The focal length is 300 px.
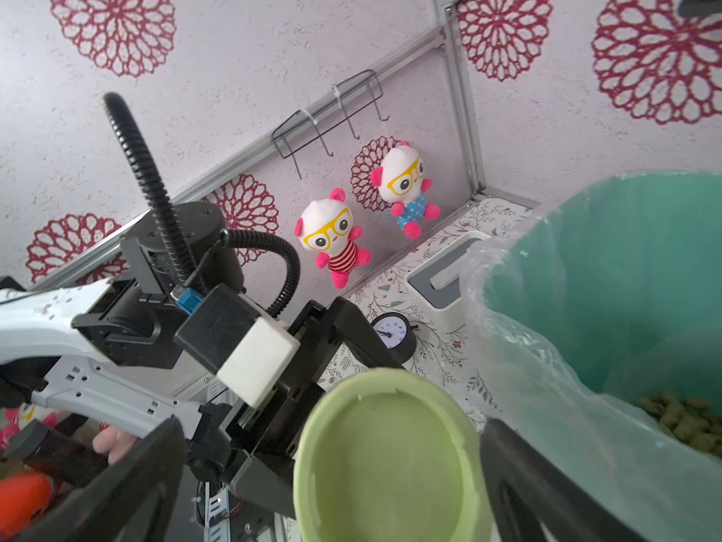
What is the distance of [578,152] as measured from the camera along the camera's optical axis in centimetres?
59.8

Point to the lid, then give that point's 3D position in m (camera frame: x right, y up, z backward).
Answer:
(387,459), at (0.010, -0.069, -0.121)

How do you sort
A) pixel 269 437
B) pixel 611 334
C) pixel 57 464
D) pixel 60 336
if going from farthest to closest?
pixel 57 464 → pixel 611 334 → pixel 60 336 → pixel 269 437

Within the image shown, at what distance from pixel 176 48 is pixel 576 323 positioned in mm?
695

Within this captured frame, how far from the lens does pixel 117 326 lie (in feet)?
0.73

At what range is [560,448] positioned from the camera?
0.717ft

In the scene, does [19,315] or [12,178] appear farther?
[12,178]

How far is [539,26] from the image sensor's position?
0.53m

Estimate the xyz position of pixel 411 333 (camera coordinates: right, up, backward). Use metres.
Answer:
(0.090, -0.105, -0.567)

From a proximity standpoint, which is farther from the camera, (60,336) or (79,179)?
(79,179)

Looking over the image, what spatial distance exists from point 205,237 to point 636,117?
2.075 feet

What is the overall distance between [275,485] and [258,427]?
35 millimetres

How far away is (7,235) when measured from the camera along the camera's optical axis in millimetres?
478

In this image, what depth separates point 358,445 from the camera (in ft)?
0.40

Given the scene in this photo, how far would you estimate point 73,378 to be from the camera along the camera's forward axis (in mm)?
350

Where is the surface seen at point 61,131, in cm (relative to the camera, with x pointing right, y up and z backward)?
(-50.2, 21.7, -45.8)

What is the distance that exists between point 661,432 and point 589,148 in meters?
0.56

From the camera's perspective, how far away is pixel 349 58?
2.010 ft
